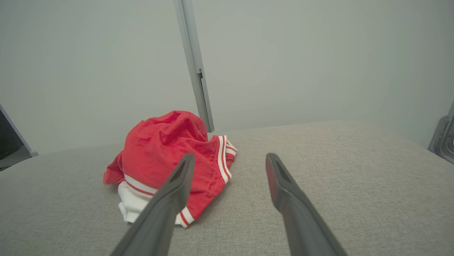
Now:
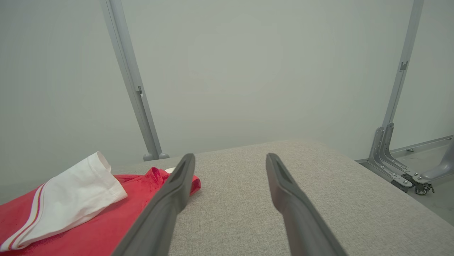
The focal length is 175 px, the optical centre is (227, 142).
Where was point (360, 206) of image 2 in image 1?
[416, 173]
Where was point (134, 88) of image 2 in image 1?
[195, 70]
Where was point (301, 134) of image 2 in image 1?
[352, 119]
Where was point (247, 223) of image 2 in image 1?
[309, 176]
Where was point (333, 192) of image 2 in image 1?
[390, 162]
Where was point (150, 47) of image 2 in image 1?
[212, 32]
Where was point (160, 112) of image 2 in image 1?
[216, 92]
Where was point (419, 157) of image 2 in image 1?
out of view
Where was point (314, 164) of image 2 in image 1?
[370, 140]
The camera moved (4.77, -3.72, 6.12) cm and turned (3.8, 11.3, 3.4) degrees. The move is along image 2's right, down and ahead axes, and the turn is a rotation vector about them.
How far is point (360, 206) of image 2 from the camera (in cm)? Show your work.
Same point in image 1: (416, 173)
Lens distortion: too large to triangulate
Estimated depth ≈ 23.0 cm
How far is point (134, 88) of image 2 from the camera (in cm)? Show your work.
Same point in image 1: (195, 70)
Lens distortion: small
With the camera's turn undone = (195, 70) rotated by (-3.8, -11.3, -3.4) degrees = (155, 83)
Parallax in x = 155 − 134 = 21 px
Pixels from centre = 155 − 227 = -72 px
Depth = (focal length × move right − pixels from centre × move ahead) / parallax = (175 × 4.77 − (-72) × 6.12) / 21 = (834.75 − (-440.64)) / 21 = 1275.39 / 21 = 60.7 cm
